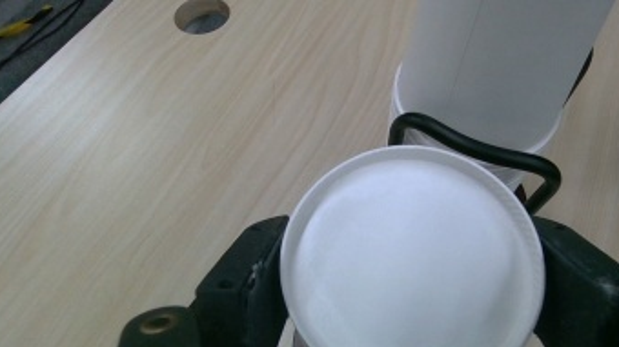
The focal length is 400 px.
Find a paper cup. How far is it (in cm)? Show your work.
Location: (412, 255)
Opposite edges: (295, 326), (534, 231)
Span in pixels = √((534 − 295)² + (326 − 231)²) = 257 px
True span ≈ 5.3 cm
Depth = focal length × true span / span in pixels = 400 × 5.3 / 257 = 8.2 cm
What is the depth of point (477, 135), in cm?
14.9
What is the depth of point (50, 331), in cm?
23.9
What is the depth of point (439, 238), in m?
0.083
